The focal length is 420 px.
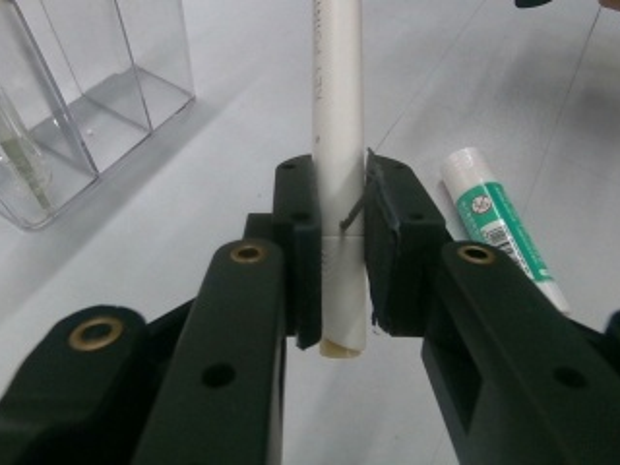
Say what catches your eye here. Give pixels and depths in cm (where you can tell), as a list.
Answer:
- white tube (338,146): 11.2 cm
- clear organiser (82,105)

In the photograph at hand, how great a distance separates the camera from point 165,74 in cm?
22.8

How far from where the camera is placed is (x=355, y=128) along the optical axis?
0.374ft

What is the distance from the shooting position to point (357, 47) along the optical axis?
0.118 m

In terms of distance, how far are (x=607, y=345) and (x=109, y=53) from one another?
8.24 inches

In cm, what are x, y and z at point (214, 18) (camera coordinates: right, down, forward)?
(-7.3, -16.2, 31.5)

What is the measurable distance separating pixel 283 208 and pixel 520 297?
1.92 inches

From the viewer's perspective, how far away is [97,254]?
197mm

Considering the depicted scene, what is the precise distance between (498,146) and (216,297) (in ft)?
0.810

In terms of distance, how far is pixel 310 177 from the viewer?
0.348 feet

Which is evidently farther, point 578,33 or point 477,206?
point 578,33

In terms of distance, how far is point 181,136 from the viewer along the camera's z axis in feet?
0.799

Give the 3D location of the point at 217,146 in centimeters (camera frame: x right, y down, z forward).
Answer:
(-5.3, -5.0, 24.2)

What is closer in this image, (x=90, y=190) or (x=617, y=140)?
(x=90, y=190)

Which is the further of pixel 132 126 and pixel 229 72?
pixel 229 72

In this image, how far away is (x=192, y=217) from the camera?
213 millimetres

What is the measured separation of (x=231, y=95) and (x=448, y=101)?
14.6 cm

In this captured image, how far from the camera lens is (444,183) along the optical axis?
23.5 centimetres
